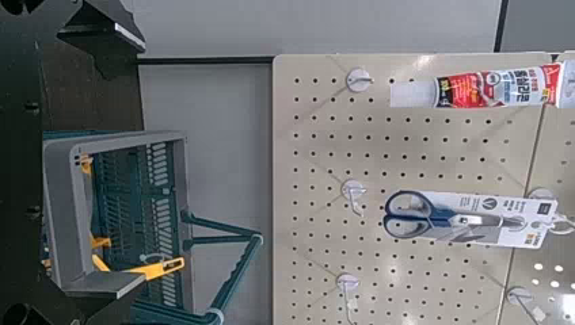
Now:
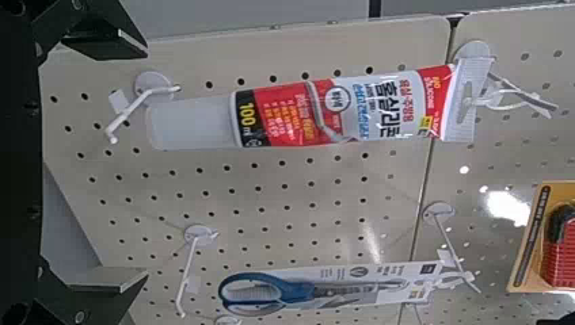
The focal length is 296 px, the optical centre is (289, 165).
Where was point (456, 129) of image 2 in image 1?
[566, 100]
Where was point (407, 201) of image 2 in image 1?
[515, 183]
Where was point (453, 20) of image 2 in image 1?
[554, 56]
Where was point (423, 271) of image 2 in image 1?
[540, 211]
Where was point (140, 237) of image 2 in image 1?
[309, 185]
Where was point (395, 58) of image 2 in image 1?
hidden
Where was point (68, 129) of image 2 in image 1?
[296, 99]
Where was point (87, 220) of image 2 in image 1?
[279, 165]
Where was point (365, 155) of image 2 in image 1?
[485, 140]
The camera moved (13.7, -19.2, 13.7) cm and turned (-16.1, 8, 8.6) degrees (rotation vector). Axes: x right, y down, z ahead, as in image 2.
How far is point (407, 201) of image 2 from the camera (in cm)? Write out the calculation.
Same point in image 1: (515, 183)
Lens distortion: small
Without the rotation = (515, 183) rotated by (16.1, -8, -8.6) degrees = (456, 71)
Parallax in y = 71 - 201 = -130 px
Pixels from centre = 71 - 165 = -94 px
Depth = (focal length × move down - pixels from centre × move ahead) / parallax = (296 × (-19.2) - (-94) × 13.7) / (-130) = (-5683.2 - (-1287.8)) / (-130) = -4395.4 / (-130) = 33.8 cm
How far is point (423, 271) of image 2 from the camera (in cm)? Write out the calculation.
Same point in image 1: (540, 211)
Lens distortion: small
Without the rotation = (540, 211) rotated by (16.1, -8, -8.6) degrees = (476, 95)
Parallax in y = 95 - 271 = -176 px
Pixels from centre = 95 - 165 = -70 px
Depth = (focal length × move down - pixels from centre × move ahead) / parallax = (296 × (-19.2) - (-70) × 13.7) / (-176) = (-5683.2 - (-959)) / (-176) = -4724.2 / (-176) = 26.8 cm
